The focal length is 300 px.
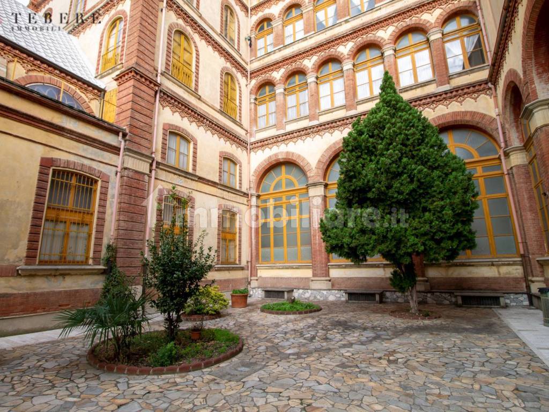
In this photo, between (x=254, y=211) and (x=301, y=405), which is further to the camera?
(x=254, y=211)

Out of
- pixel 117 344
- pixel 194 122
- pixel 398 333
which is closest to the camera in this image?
pixel 117 344

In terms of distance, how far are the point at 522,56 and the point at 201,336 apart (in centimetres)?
1011

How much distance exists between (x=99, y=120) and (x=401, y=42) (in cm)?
1239

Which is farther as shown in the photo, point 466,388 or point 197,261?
point 197,261

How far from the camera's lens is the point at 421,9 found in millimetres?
12547

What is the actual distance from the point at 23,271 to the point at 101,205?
2.45 m

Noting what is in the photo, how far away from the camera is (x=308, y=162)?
13.8m

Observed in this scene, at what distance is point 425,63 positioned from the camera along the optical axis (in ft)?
40.7

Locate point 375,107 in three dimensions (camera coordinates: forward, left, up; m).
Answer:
(8.93, -3.02, 2.94)

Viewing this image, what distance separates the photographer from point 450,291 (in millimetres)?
10344

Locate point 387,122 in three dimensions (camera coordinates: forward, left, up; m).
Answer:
(8.46, -3.21, 2.37)

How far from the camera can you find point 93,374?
14.4 feet

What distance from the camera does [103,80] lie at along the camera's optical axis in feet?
36.4

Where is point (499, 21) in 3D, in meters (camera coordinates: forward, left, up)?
(8.99, -6.76, 5.55)

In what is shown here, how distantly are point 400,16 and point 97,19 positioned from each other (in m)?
12.8

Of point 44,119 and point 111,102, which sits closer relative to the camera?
point 44,119

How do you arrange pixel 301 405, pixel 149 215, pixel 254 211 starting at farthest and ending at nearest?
pixel 254 211, pixel 149 215, pixel 301 405

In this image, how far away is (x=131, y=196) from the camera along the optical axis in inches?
362

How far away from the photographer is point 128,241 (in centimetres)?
897

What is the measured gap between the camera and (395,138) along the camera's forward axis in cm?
816

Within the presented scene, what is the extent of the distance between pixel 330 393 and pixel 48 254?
292 inches

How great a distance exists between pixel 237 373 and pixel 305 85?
13.7 m
